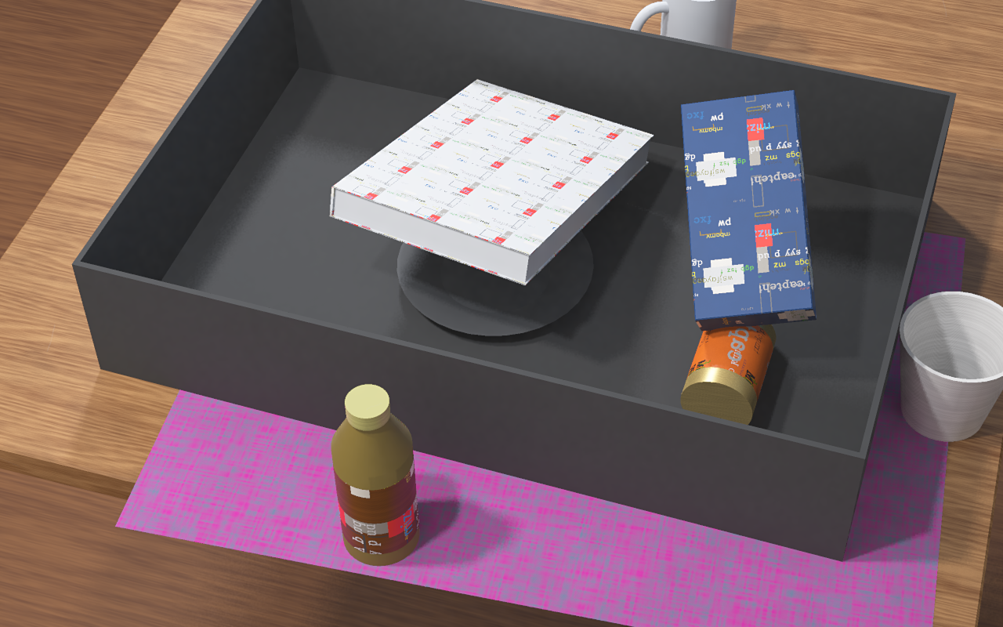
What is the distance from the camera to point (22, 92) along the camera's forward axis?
9.354 ft

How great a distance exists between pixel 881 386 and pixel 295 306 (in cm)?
49.1

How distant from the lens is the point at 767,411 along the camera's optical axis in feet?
4.508

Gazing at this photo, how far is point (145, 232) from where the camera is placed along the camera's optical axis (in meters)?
1.428

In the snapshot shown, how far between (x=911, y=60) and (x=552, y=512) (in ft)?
2.063

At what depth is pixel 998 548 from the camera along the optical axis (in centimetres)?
222.1

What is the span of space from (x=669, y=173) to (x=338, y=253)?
0.992ft

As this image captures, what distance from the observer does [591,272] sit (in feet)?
4.784

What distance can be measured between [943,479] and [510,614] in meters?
0.926

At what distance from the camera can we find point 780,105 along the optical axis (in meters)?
1.364

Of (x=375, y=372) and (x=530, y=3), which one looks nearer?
(x=375, y=372)

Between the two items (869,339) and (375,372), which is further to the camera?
(869,339)

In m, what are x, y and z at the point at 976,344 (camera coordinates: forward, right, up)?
(1.362, 0.366, -0.024)

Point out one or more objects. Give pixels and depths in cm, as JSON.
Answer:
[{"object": "box", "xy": [747, 212], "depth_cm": 134.9}, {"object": "cup", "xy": [952, 350], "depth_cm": 137.5}]

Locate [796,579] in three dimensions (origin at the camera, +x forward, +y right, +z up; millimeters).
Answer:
(1271, 212, -191)

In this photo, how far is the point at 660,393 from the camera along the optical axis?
1.387 metres

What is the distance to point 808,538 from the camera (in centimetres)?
127.4

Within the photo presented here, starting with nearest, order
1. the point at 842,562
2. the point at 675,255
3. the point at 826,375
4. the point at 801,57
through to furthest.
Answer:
the point at 842,562 < the point at 826,375 < the point at 675,255 < the point at 801,57
